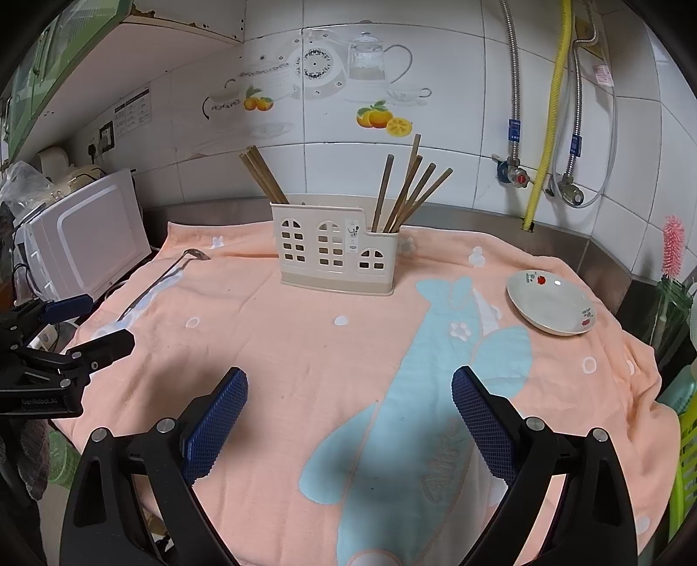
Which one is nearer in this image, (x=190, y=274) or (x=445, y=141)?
(x=445, y=141)

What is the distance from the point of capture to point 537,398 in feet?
0.82

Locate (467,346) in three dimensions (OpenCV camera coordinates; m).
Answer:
(0.164, 0.069, 0.336)

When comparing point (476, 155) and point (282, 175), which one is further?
point (282, 175)

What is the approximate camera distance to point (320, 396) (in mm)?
280

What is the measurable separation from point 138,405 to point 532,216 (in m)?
0.73

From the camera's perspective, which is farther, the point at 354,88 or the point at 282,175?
the point at 282,175

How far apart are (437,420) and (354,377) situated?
10.8cm

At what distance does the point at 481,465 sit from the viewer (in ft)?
0.66

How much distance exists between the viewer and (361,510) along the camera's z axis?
177 millimetres

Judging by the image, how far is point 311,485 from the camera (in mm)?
197

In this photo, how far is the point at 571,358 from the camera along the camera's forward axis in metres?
0.29

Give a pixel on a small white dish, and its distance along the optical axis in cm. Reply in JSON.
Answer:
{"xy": [551, 307], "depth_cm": 38.3}

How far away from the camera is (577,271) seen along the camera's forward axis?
454mm

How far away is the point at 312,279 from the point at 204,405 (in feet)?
1.20

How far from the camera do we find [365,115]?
402 millimetres

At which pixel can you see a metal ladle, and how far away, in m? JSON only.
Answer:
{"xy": [161, 279], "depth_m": 0.445}

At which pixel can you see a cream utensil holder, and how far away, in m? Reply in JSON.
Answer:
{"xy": [338, 250], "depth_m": 0.398}

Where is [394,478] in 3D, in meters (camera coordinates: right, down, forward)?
(0.043, 0.167, 0.202)

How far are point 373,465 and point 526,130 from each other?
57.8 centimetres
